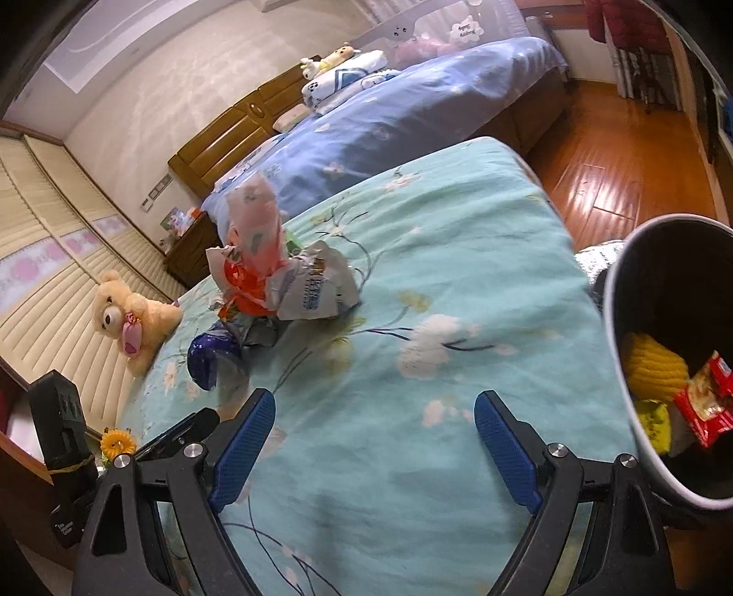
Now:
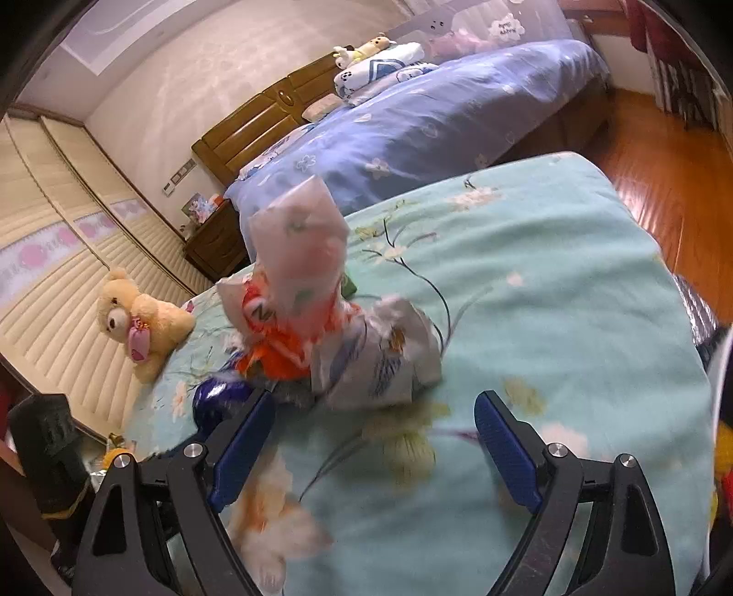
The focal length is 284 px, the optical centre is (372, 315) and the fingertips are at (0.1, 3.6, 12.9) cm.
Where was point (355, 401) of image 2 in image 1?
[296, 314]
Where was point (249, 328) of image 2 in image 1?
[227, 281]
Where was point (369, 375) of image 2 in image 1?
[302, 291]
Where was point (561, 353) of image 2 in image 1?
[444, 270]
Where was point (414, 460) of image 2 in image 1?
[340, 354]
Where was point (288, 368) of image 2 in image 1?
[255, 309]
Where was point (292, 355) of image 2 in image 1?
[258, 300]
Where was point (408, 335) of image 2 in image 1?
[327, 264]
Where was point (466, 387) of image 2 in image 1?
[376, 303]
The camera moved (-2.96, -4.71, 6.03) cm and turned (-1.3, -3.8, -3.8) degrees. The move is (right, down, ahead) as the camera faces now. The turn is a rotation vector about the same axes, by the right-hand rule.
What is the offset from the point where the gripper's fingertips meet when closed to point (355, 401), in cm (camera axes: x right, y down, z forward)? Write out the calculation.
In image 1: (296, 314)
Lens distortion: small
Corrected for the turn = (296, 314) rotated by (1.3, 3.8, 3.8) degrees = (316, 303)
Shift in y = 303 - 401 = -98 px
Pixels from centre = 303 - 315 = -12 px
Depth = (focal length * move down - pixels from centre * move ahead) / shift = (284 * (-4.71) - (-12) * 6.03) / (-98) = (-1337.64 - (-72.36)) / (-98) = -1265.28 / (-98) = 12.9 cm
Right of the camera ≈ -0.8 cm
Down from the camera ≈ 4.1 cm
From the fingertips = (right, down, depth) - fingertips = (-0.8, 4.1, 12.9) - (0.1, 3.6, 12.9) = (-0.9, 0.5, 0.0) cm
Between the fingers? yes
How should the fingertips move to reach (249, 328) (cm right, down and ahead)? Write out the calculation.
In image 1: (227, 281)
Lens distortion: too large to triangulate
Depth by eye ≈ 15.9 cm
Right of the camera ≈ -7.4 cm
Down from the camera ≈ 0.7 cm
From the fingertips = (right, down, depth) - fingertips = (-7.4, 0.7, 15.9) - (0.1, 3.6, 12.9) = (-7.5, -2.9, 3.0) cm
Between the fingers? no
